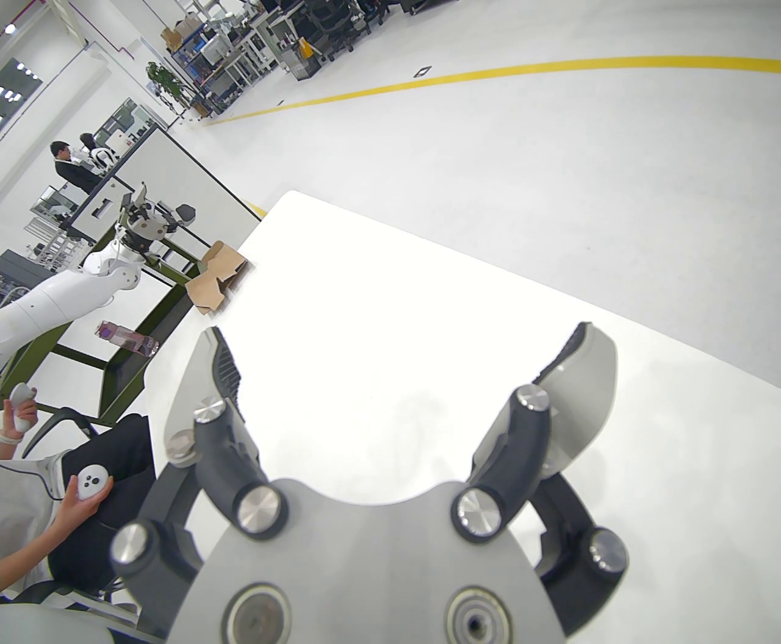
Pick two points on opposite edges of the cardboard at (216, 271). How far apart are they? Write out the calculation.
Actual size ≈ 15.1 cm
Edge pixels: (196, 306), (231, 248)
Size in the image = √((231 - 196)² + (306 - 248)²) = 68 px
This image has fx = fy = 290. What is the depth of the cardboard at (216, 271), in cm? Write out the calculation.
Depth = focal length × actual size / size in the image = 290 × 15.1 / 68 = 64.4 cm
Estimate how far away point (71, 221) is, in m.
1.210
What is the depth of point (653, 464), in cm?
19.2
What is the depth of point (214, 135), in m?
4.069
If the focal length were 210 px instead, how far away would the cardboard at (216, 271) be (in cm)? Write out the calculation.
Depth = focal length × actual size / size in the image = 210 × 15.1 / 68 = 46.6 cm
